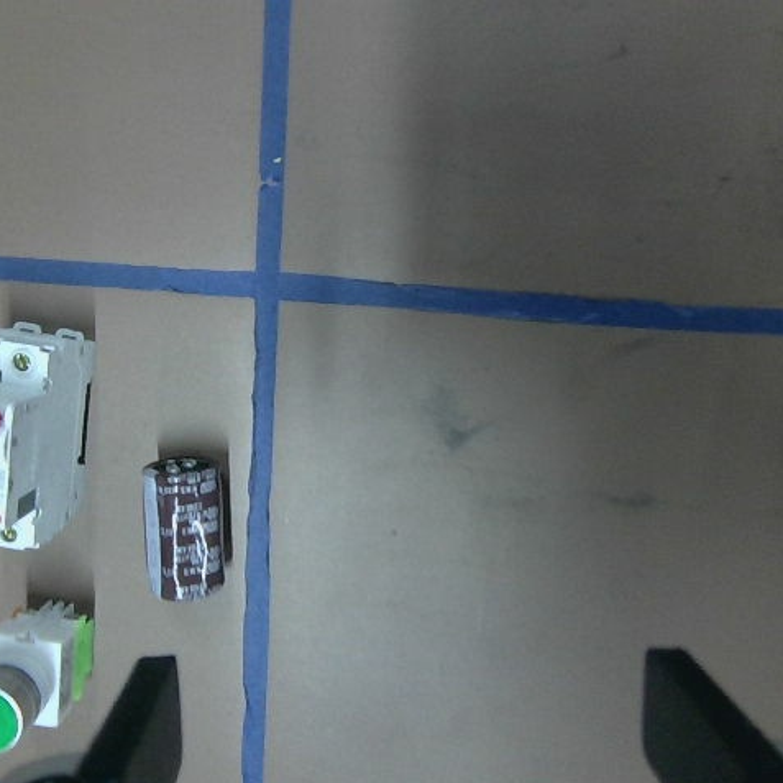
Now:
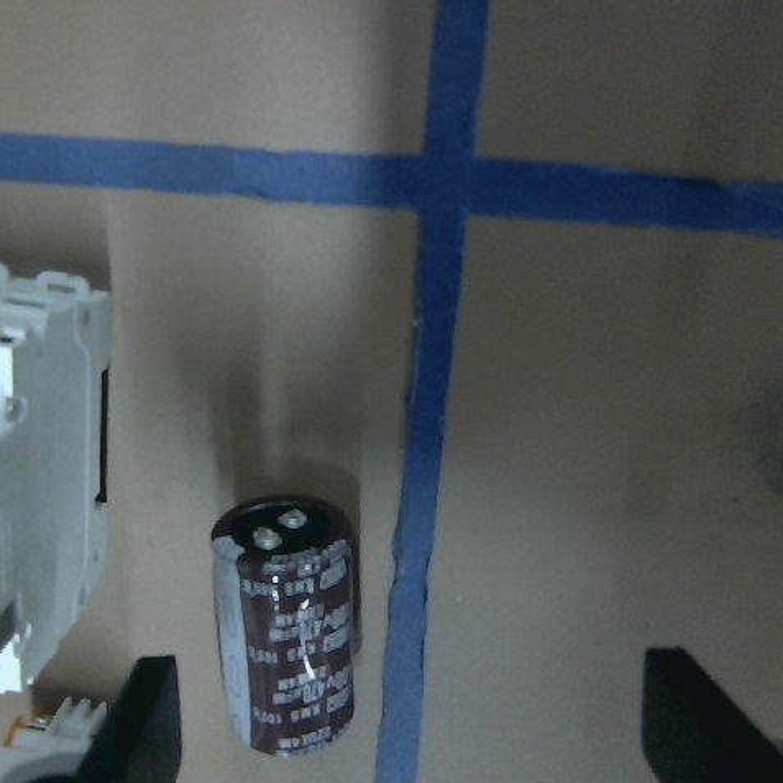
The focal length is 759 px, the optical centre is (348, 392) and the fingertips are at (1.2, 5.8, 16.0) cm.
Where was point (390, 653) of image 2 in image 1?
[249, 558]
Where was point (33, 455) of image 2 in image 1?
[52, 414]
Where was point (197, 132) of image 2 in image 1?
[144, 259]
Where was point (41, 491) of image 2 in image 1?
[53, 436]
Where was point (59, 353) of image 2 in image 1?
[68, 365]
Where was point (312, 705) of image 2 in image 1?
[196, 566]
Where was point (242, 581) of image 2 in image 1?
[158, 488]
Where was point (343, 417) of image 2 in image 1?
[218, 411]
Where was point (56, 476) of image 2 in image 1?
[60, 433]
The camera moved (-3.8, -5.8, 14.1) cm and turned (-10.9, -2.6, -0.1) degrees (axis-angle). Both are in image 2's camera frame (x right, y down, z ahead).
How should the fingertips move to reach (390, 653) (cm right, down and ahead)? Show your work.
In image 1: (249, 558)
Lens distortion: small
Corrected for the turn = (249, 558) rotated by (10.9, 2.6, 0.1) degrees = (286, 410)
Parallax in y = 410 - 653 = -243 px
Pixels from centre = 410 - 392 = 18 px
Depth = (focal length · move down - pixels from centre · move ahead) / parallax = (759 · (-5.8) - 18 · 14.1) / (-243) = (-4402.2 - 253.8) / (-243) = -4656 / (-243) = 19.2 cm
Right of the camera = (x - centre x) · depth / focal length = (390 - 348) · 19.2 / 759 = 1.1 cm
Down from the camera = (y - centre y) · depth / focal length = (653 - 392) · 19.2 / 759 = 6.6 cm
From the fingertips = (right, down, depth) - fingertips = (1.1, 6.6, 19.2) - (1.2, 5.8, 16.0) = (-0.1, 0.8, 3.2) cm
If I closed now, would that point be between the fingertips? no
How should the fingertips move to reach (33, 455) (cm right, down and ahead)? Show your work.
In image 1: (52, 414)
Lens distortion: small
Corrected for the turn = (52, 414) rotated by (10.9, 2.6, 0.1) degrees = (88, 269)
Parallax in y = 269 - 455 = -186 px
Pixels from centre = 269 - 392 = -123 px
Depth = (focal length · move down - pixels from centre · move ahead) / parallax = (759 · (-5.8) - (-123) · 14.1) / (-186) = (-4402.2 - (-1734.3)) / (-186) = -2667.9 / (-186) = 14.3 cm
Right of the camera = (x - centre x) · depth / focal length = (33 - 348) · 14.3 / 759 = -5.9 cm
Down from the camera = (y - centre y) · depth / focal length = (455 - 392) · 14.3 / 759 = 1.2 cm
From the fingertips = (right, down, depth) - fingertips = (-5.9, 1.2, 14.3) - (1.2, 5.8, 16.0) = (-7.1, -4.6, -1.7) cm
If I closed now, would that point be between the fingertips? no
